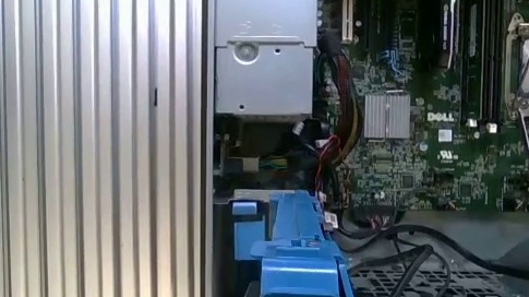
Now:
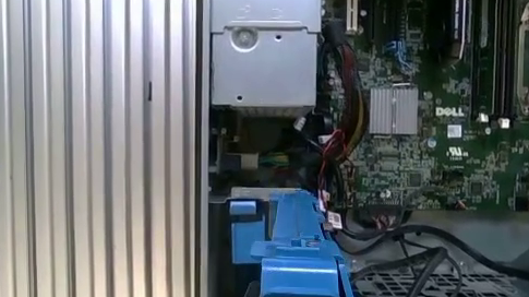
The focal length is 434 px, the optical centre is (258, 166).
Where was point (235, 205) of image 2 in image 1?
[237, 206]
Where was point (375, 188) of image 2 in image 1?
[370, 189]
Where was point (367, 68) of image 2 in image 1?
[362, 75]
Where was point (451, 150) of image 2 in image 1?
[441, 153]
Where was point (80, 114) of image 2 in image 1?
[89, 118]
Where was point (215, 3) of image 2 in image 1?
[219, 20]
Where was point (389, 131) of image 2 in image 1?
[383, 135]
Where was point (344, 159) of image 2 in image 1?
[339, 163]
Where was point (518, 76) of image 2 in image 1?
[505, 83]
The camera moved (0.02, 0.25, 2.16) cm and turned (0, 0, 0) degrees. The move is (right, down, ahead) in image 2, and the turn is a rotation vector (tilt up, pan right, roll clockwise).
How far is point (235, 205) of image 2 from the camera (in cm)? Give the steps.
Same point in image 1: (237, 206)
Lens distortion: small
Corrected for the turn = (237, 206) rotated by (0, 0, 0) degrees = (237, 206)
Parallax in x = 237 - 235 = 2 px, too small to triangulate
Depth ~ 26.7 cm
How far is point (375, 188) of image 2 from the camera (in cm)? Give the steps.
Same point in image 1: (370, 189)
Lens distortion: small
Corrected for the turn = (370, 189) rotated by (0, 0, 0) degrees = (370, 189)
Parallax in x = 370 - 375 = -5 px, too small to triangulate
Depth ~ 40.4 cm
